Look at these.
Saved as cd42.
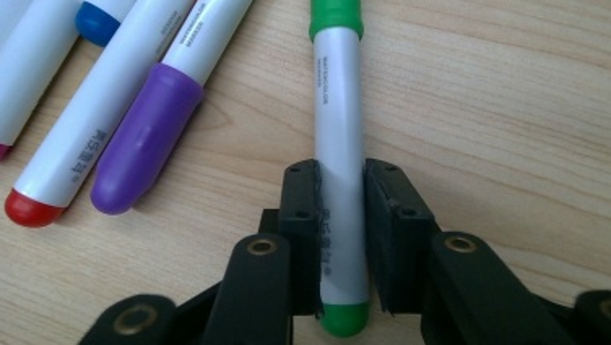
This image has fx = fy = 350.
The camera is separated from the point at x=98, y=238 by 11.7 cm.
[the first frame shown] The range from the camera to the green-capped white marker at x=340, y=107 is 9.0 cm.
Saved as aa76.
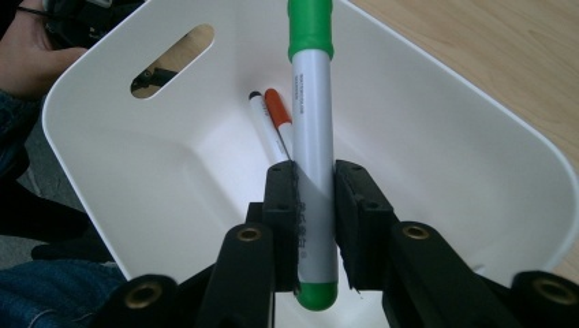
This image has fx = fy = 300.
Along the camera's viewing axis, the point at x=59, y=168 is 107.0 cm out.
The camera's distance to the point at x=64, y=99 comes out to 18.8 cm.
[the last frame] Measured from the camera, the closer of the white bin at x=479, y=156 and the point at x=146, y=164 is the white bin at x=479, y=156.
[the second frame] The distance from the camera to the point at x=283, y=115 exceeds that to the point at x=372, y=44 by 11.8 cm.
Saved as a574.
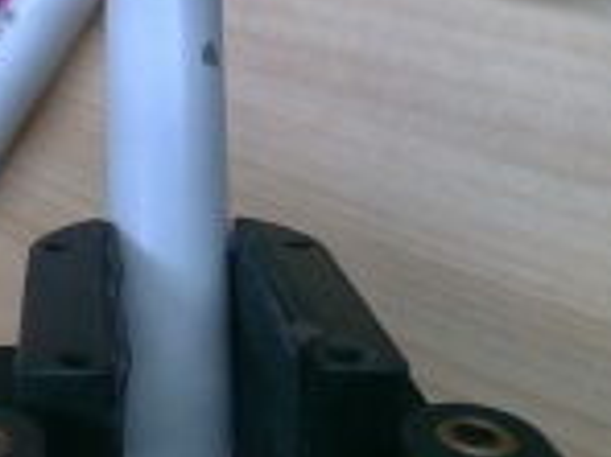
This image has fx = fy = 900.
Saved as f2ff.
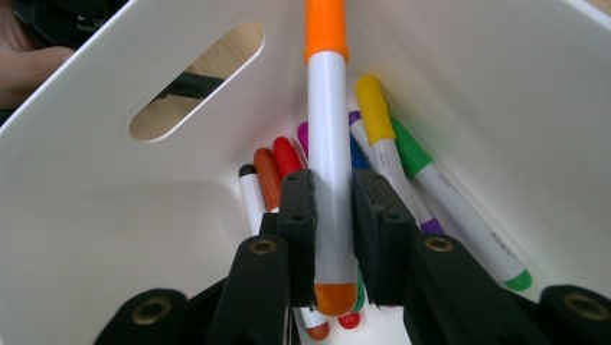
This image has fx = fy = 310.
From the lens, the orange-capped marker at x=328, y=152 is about 11.2 cm away.
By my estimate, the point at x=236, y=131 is 20.1 cm from the camera.
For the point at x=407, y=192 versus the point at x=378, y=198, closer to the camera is the point at x=378, y=198.
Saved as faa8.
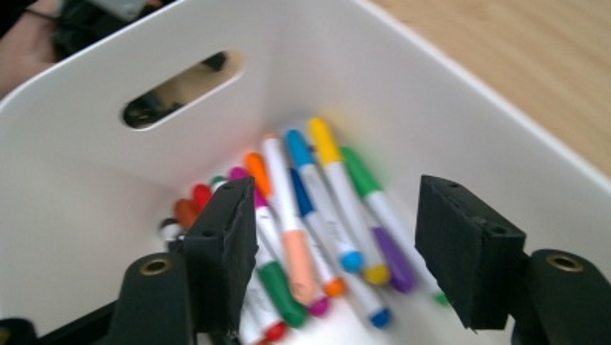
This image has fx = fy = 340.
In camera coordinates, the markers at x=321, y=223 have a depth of 24.0 cm.
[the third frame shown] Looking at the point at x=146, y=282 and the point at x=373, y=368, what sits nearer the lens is the point at x=373, y=368.
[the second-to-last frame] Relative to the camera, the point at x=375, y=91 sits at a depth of 19.9 cm.
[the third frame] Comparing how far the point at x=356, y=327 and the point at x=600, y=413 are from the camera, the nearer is the point at x=356, y=327.
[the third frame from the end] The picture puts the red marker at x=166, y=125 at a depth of 10.5 cm.
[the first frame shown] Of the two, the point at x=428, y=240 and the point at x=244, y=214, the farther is the point at x=244, y=214.
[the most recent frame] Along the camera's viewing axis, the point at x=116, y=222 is 20.9 cm out.
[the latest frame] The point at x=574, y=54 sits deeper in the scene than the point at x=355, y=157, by 4.7 cm.
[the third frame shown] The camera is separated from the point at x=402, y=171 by 17.4 cm.
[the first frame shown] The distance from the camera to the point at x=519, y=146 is 11.3 cm.
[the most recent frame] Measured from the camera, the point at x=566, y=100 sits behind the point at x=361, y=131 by 5.0 cm.
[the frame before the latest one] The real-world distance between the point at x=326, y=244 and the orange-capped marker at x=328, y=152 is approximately 3.3 cm.
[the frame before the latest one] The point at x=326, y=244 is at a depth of 10.0 cm.
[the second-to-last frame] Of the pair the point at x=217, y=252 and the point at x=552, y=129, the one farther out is the point at x=217, y=252.
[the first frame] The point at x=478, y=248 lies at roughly 6.6 cm from the camera.
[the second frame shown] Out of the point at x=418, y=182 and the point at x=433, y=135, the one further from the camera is the point at x=418, y=182.
